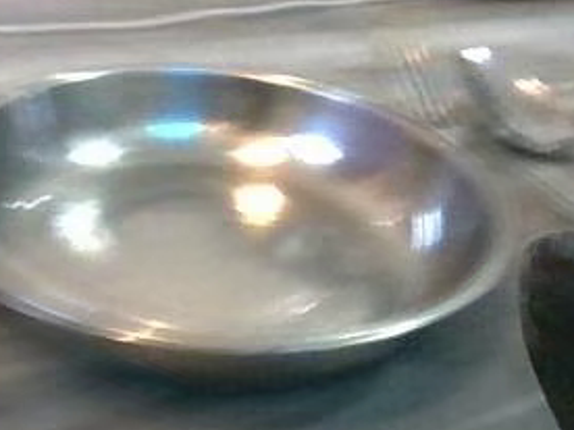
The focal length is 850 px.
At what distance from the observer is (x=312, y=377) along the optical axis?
0.678 ft

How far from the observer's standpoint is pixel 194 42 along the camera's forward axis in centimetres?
41.9

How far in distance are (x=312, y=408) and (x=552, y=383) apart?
0.106 meters

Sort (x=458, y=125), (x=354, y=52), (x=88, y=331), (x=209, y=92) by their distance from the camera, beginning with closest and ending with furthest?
(x=88, y=331) → (x=209, y=92) → (x=458, y=125) → (x=354, y=52)

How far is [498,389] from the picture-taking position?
0.216 meters

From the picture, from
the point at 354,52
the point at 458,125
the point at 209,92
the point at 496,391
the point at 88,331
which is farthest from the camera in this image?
the point at 354,52

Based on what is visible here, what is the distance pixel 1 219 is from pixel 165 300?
0.049 meters

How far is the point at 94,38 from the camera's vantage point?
1.320 ft

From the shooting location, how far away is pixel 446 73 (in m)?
0.424

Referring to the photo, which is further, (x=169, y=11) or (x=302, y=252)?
(x=169, y=11)

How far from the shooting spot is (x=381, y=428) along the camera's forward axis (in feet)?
0.647

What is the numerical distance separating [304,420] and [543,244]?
10.4 cm

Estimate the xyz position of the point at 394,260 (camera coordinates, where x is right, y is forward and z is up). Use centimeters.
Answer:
(3.0, 24.7, -1.3)

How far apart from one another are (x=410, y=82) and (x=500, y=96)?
0.056m

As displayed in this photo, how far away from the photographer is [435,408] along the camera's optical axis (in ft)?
0.676

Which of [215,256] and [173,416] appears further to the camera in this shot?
[215,256]

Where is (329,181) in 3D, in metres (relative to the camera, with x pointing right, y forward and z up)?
(0.013, 0.275, 0.011)

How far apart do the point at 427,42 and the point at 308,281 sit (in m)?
0.270

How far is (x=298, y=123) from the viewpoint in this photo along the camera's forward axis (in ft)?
0.935

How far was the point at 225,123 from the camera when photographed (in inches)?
11.24

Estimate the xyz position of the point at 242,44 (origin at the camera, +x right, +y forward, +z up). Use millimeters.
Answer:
(-23, 426, 86)

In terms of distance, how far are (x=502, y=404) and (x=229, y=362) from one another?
2.85 inches

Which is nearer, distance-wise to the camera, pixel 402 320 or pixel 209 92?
pixel 402 320
